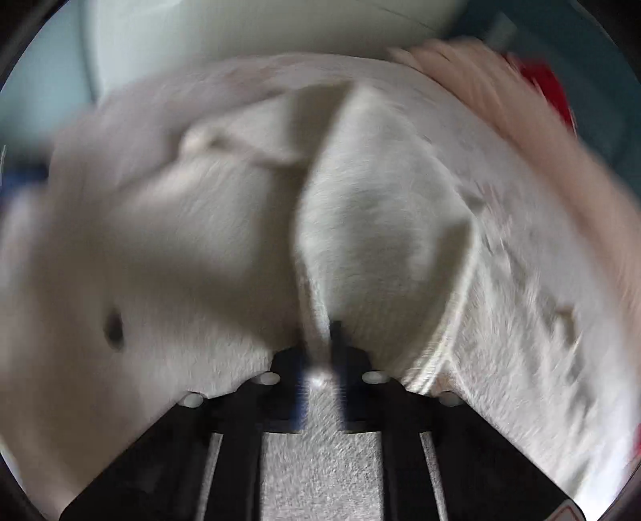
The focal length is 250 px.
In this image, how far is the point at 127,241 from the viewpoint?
13.6cm

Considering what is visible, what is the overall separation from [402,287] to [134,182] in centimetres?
22.2

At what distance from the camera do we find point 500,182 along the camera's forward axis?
10.61 inches

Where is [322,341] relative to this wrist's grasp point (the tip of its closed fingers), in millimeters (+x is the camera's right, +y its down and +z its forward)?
(-1, -6, -25)

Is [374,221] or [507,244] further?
[507,244]

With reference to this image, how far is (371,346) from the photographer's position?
0.11 metres

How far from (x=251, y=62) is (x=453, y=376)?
51.8cm

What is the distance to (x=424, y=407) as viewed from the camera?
0.218ft

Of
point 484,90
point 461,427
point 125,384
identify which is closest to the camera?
point 461,427

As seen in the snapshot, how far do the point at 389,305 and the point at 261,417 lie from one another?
0.266 feet

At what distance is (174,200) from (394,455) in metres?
0.19

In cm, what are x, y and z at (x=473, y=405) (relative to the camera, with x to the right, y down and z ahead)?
(9.7, 8.6, 12.0)

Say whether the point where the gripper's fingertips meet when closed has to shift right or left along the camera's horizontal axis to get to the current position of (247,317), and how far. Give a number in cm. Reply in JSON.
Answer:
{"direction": "left", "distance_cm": 4.0}

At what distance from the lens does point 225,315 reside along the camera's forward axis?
124mm

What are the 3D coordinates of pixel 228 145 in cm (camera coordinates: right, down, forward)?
(-7.6, -10.3, 17.6)

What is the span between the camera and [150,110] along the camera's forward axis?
8.39 inches

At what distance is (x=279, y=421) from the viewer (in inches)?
2.62

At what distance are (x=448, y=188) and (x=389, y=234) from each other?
6.4 centimetres

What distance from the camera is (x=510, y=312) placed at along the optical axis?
0.16 m

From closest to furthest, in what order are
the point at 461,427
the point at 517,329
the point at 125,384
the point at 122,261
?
the point at 461,427
the point at 125,384
the point at 122,261
the point at 517,329

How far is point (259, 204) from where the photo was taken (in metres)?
0.16

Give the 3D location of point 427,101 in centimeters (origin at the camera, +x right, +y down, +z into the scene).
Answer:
(19.8, -31.4, 35.5)

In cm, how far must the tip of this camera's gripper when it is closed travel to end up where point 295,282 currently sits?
3.5

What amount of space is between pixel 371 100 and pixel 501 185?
9.37 inches

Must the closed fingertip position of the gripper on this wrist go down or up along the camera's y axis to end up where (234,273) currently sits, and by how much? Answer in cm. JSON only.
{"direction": "up", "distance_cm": 3.5}

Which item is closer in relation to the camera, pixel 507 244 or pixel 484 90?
pixel 507 244

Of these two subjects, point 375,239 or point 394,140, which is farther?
point 394,140
